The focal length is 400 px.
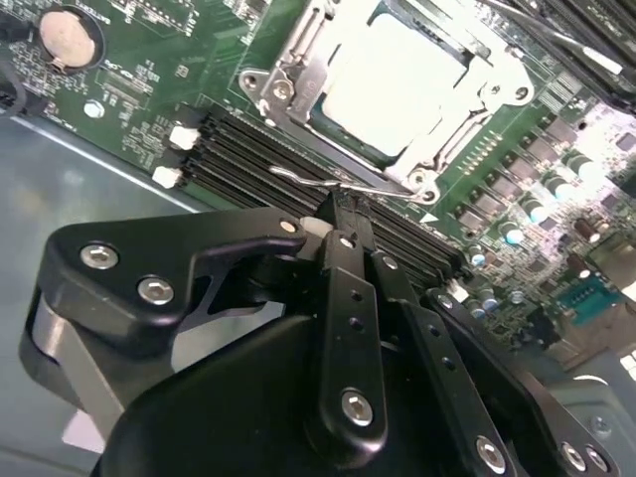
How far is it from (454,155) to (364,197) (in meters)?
0.044

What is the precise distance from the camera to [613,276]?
0.182 metres

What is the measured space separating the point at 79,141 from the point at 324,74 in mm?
113

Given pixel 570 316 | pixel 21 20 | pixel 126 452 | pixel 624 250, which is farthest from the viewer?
pixel 570 316

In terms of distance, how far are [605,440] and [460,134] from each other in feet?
0.468

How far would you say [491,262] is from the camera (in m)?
0.204

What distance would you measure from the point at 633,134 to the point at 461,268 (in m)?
0.091

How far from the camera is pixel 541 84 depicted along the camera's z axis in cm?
15.6

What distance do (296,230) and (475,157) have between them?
0.103 meters

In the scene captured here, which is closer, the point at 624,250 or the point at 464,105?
the point at 464,105

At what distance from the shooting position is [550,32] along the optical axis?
144 millimetres

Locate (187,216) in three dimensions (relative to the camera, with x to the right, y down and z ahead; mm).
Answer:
(-30, -5, 93)

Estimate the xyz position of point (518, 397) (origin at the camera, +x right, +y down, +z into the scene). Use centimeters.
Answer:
(4.7, 3.8, 9.1)

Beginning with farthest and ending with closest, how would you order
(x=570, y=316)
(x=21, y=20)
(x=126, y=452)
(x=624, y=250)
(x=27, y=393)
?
(x=27, y=393)
(x=570, y=316)
(x=624, y=250)
(x=21, y=20)
(x=126, y=452)

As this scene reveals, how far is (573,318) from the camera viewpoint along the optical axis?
0.213 metres

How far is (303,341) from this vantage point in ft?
0.264

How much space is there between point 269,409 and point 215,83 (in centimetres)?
13.7

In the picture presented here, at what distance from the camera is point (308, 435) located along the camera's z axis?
61mm

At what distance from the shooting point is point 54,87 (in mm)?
163

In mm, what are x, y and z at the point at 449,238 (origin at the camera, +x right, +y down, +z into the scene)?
(67, 1, 197)

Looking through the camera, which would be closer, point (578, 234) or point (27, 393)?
point (578, 234)

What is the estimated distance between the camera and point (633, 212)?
7.29 inches

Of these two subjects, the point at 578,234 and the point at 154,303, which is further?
the point at 578,234
